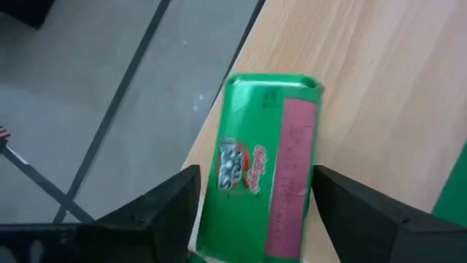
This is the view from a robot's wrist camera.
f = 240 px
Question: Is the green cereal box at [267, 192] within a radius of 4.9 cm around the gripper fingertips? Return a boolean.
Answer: True

